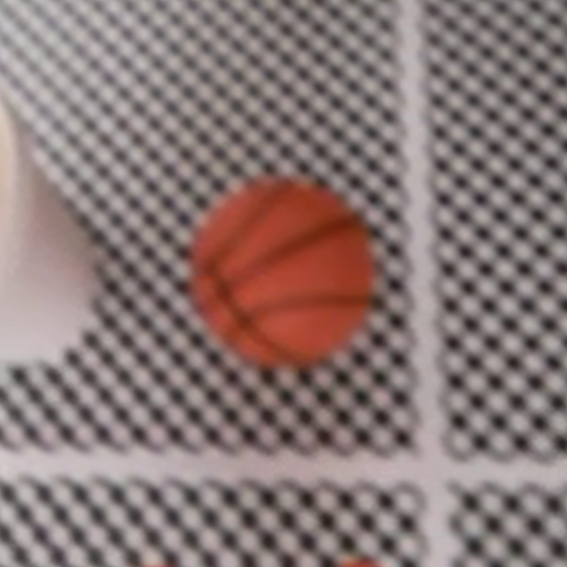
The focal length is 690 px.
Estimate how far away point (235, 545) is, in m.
0.23
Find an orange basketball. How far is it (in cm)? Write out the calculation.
Position in the image: (281, 285)
Edges: (283, 181), (283, 363)
Apparent size = 363 - 181 = 182 px
Real size: about 5.5 cm
Depth = focal length * real size / apparent size = 690 * 5.5 / 182 = 20.9 cm
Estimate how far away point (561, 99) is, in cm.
26.0
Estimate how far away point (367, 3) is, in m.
0.28
